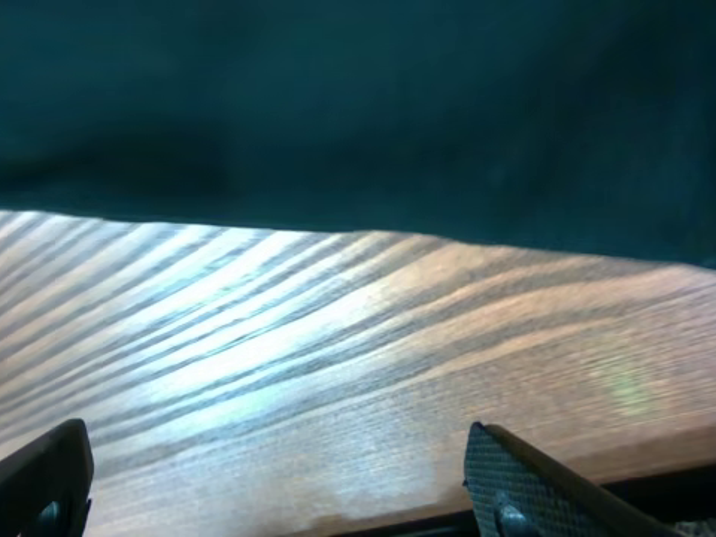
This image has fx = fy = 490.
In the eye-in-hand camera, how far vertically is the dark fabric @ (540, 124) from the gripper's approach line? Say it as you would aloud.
up five centimetres
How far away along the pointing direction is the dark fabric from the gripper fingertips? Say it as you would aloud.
five centimetres
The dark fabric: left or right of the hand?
right
